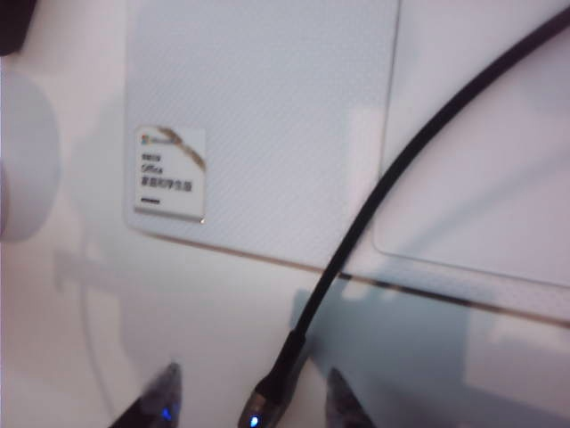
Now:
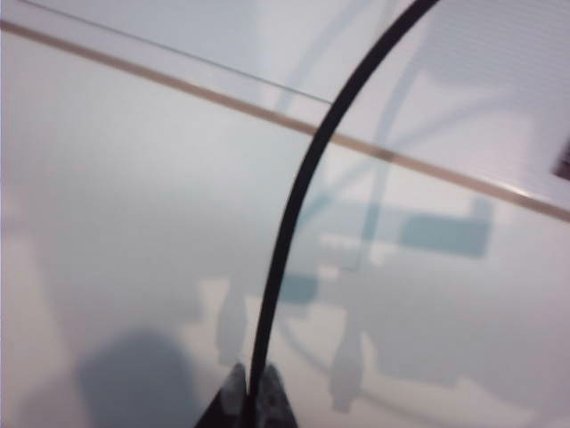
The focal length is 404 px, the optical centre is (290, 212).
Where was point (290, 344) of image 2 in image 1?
out of view
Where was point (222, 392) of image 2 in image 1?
on the gripper
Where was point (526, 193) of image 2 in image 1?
out of view
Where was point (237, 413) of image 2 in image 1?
on the gripper
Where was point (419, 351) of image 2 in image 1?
out of view
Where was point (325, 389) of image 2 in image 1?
out of view
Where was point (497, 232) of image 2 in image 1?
out of view
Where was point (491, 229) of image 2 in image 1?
out of view
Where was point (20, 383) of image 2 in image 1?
out of view
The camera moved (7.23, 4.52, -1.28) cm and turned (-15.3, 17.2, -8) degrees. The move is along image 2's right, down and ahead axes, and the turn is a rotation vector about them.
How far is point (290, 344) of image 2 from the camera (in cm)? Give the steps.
In image 1: out of view, so can't triangulate
Depth ≈ 15.7 cm
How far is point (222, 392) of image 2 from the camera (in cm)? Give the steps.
In image 1: it moves with the camera, so can't triangulate
Depth ≈ 8.4 cm
